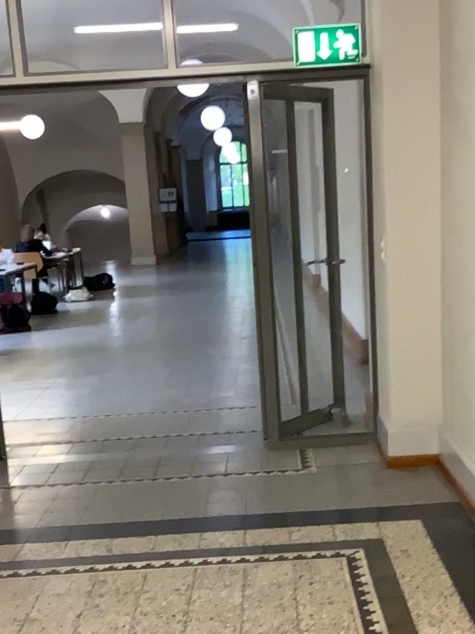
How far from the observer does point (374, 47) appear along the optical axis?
482cm

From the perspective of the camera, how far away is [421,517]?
4.13 metres

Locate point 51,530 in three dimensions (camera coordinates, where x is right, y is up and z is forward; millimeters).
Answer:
(-867, -995, 4268)

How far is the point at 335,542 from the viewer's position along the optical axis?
3.92 m

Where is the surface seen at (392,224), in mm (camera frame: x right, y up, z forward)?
(811, 485, 4843)

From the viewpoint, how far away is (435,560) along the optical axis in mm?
3621

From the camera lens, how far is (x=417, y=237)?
4815mm

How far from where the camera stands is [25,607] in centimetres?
346

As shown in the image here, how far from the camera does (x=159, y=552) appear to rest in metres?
3.95

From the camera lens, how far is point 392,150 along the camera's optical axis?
4.80 metres

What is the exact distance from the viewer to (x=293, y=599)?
3.38m
